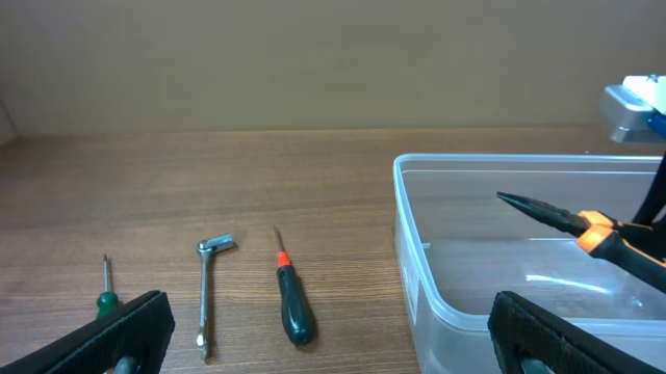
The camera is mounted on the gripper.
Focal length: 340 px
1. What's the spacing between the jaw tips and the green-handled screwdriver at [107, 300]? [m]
Estimated at 0.276 metres.
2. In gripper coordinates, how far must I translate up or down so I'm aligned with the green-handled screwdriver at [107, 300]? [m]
Move the gripper 0.139 metres down.
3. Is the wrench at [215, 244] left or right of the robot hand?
Left for the wrench at [215, 244].
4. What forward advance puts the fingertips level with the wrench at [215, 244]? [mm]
The wrench at [215, 244]: 217 millimetres.
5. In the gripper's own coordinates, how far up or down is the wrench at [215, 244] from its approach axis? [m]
It's 0.134 metres down in the gripper's frame.
